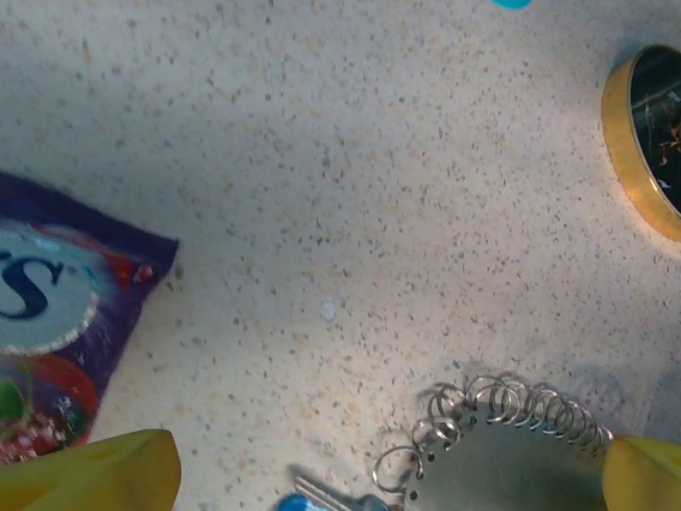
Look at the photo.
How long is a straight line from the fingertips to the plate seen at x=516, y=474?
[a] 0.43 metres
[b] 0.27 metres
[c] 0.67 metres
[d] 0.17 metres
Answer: d
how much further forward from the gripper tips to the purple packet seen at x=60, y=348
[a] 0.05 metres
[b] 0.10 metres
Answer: a
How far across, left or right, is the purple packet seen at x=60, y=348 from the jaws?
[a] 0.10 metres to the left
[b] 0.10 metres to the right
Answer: a
